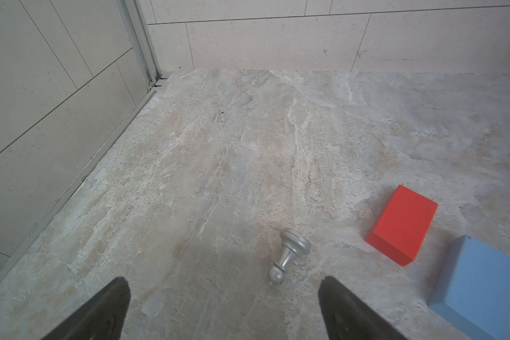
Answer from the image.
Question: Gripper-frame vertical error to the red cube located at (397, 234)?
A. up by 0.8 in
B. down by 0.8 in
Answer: B

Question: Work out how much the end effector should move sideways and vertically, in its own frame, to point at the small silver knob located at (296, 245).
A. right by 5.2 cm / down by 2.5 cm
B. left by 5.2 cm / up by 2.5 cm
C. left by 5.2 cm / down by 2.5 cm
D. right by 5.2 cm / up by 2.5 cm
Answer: A

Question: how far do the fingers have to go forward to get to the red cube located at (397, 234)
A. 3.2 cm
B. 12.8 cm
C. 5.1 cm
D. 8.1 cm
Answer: C

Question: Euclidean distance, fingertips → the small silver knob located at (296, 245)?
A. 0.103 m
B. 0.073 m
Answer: B

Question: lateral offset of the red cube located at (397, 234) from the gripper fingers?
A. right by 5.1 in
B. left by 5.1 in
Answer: A

